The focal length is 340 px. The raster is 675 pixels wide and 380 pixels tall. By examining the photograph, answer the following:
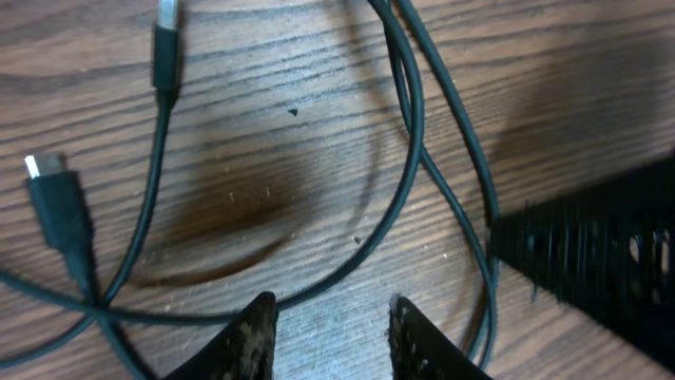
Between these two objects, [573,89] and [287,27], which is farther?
[573,89]

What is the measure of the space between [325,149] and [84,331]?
10.8 centimetres

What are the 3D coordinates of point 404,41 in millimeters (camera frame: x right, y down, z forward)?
(23, -53, 120)

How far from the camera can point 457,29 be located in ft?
0.44

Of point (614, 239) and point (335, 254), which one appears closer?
point (614, 239)

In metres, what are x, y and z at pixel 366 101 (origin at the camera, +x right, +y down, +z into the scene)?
(0.011, -0.034, 0.131)

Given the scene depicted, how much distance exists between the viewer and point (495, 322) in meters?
0.15

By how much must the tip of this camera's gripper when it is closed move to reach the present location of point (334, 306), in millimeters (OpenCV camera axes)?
(-1, 13, 44)

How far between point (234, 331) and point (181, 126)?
0.08 meters

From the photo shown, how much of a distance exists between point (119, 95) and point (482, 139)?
137 mm

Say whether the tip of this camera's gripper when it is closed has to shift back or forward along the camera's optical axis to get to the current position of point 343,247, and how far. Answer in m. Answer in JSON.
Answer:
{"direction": "forward", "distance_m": 0.042}

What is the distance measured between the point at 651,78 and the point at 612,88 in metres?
0.02

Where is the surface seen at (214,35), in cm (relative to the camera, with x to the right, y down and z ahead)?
(-4.3, -5.4, 11.7)

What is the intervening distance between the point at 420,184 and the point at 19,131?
14.0 cm

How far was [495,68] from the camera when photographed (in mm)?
141

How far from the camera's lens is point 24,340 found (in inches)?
4.60

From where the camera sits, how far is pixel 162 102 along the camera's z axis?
0.372 feet

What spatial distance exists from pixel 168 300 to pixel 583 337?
0.20 meters

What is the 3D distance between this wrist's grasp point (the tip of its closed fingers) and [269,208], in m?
0.05

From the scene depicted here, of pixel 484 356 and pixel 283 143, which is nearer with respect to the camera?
pixel 283 143

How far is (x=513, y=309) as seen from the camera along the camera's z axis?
159 mm

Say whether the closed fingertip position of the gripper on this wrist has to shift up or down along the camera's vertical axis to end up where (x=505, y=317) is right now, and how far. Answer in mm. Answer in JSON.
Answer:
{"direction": "down", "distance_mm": 25}

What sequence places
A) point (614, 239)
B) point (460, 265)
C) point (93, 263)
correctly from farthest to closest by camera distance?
1. point (460, 265)
2. point (93, 263)
3. point (614, 239)

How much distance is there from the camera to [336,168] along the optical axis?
13.2 cm

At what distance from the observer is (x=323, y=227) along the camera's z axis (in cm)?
13.4

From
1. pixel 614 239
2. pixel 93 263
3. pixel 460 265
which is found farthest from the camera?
pixel 460 265

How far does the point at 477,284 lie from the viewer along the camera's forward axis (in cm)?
15.3
